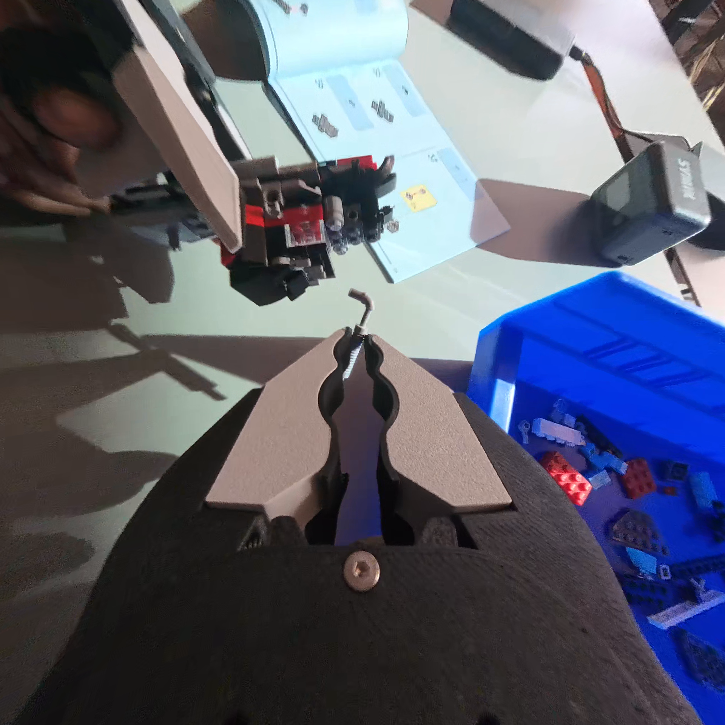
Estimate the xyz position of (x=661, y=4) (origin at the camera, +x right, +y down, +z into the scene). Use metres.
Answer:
(2.310, -2.769, 2.351)

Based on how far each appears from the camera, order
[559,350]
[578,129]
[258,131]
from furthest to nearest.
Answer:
[578,129] > [258,131] > [559,350]

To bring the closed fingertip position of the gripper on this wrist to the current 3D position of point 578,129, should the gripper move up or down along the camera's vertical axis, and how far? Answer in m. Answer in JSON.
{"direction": "up", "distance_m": 0.230}

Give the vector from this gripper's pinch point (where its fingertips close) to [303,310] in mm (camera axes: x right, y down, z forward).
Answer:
(-38, -20, 52)

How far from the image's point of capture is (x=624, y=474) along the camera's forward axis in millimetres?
219

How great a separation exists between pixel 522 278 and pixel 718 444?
0.187 m

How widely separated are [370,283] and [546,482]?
17.7 centimetres

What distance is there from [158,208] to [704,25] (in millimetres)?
4383

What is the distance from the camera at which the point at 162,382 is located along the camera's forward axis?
0.575 ft

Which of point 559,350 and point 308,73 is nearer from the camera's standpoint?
point 559,350

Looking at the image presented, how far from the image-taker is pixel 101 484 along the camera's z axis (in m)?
0.157

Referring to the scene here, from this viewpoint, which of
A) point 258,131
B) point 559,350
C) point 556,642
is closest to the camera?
point 556,642

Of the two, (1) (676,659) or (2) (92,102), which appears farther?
(1) (676,659)

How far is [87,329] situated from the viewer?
17.4 cm

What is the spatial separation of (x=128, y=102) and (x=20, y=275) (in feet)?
0.467

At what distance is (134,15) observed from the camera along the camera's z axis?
4.11 inches

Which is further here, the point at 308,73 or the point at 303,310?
the point at 308,73

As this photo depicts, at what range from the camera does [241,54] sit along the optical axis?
248 millimetres

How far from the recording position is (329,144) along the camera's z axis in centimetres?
24.3

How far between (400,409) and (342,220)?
84mm

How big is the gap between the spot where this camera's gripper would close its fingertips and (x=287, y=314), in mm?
71

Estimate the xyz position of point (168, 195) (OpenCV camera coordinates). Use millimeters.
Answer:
(-88, -76, 138)

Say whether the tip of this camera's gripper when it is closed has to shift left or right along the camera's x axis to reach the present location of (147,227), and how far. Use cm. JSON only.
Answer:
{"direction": "left", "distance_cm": 10.0}

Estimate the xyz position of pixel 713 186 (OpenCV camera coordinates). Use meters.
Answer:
(0.345, -0.173, 0.299)

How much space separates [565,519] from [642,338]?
0.477 ft

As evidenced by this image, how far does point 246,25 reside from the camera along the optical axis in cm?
25.7

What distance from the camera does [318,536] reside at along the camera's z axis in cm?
17.2
